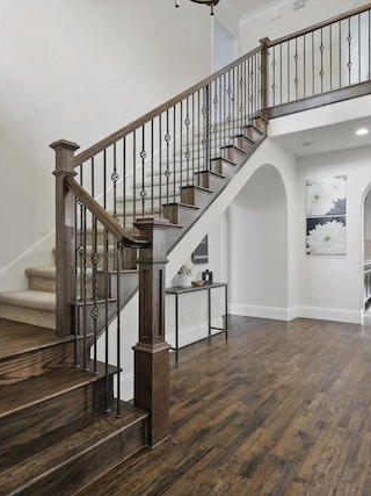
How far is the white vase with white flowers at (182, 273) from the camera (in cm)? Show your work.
Edge pixels: (189, 258), (189, 286)
Real size ≈ 33.0 cm
Apparent size = 286 - 258 = 28 px
Focal length ≈ 360 px
Depth = focal length * real size / apparent size = 360 * 33.0 / 28 = 424.3 cm
